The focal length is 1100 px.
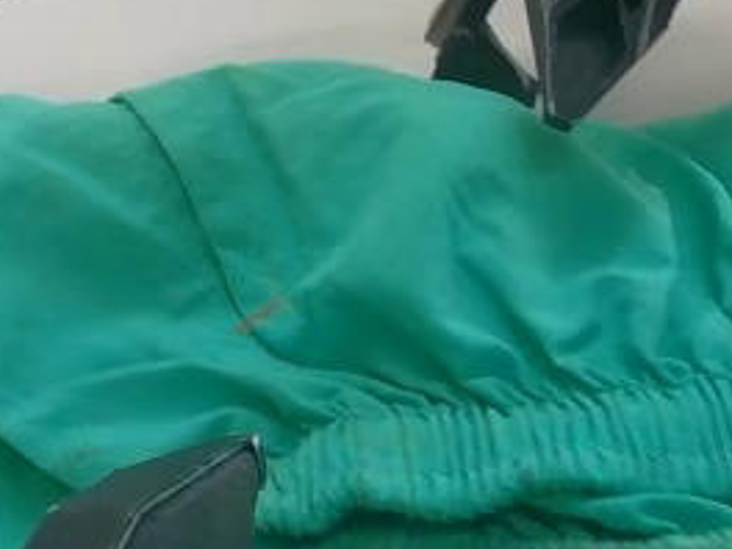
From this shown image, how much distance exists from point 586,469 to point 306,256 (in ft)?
0.222

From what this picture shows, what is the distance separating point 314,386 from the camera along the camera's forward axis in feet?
0.606

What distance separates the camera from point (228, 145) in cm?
21.3

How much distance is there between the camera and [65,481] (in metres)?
0.173

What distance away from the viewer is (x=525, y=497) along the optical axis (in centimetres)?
16.1

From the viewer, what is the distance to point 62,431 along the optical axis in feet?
0.584

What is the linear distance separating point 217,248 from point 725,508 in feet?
0.329

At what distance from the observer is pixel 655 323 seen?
0.185 metres

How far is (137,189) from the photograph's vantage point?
8.22 inches

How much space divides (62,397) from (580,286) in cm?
8.9

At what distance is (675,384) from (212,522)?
0.358 feet

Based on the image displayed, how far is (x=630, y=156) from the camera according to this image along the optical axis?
0.220 m

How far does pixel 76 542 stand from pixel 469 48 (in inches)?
8.79

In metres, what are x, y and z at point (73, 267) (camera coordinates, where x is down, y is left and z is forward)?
(-0.001, 0.050, 0.199)

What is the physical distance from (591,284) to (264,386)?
6.0 cm

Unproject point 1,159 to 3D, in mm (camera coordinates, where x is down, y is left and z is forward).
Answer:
(-20, 64, 206)

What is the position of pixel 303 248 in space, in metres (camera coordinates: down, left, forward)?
(-0.004, 0.011, 0.203)

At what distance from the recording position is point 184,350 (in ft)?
0.629
